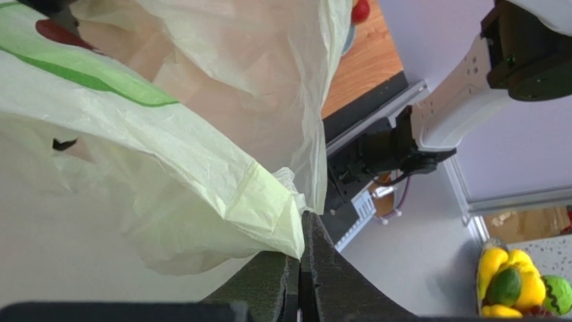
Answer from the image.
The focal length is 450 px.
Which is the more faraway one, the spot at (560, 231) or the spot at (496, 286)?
The spot at (560, 231) lies farther out.
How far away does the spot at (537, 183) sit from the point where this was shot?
Roughly 0.834m from the viewpoint.
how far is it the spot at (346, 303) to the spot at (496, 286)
The distance is about 0.862m.
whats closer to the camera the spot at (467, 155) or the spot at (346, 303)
Going with the spot at (346, 303).
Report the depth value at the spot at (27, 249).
0.315m from the camera.
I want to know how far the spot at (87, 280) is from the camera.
I'd say 0.343m.
